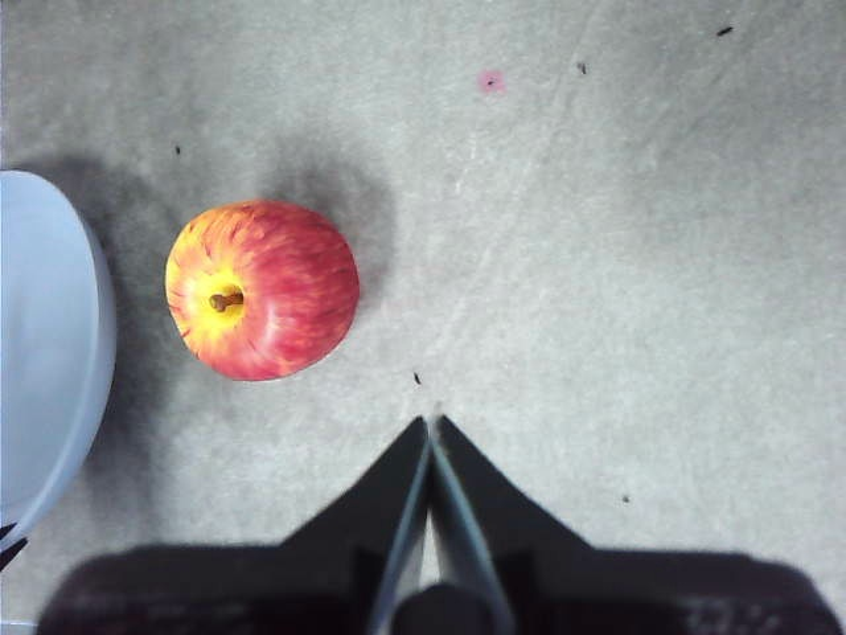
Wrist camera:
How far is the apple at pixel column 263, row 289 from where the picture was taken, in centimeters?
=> approx. 22.3 cm
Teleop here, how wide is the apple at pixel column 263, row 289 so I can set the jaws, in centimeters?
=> approx. 7.6 cm
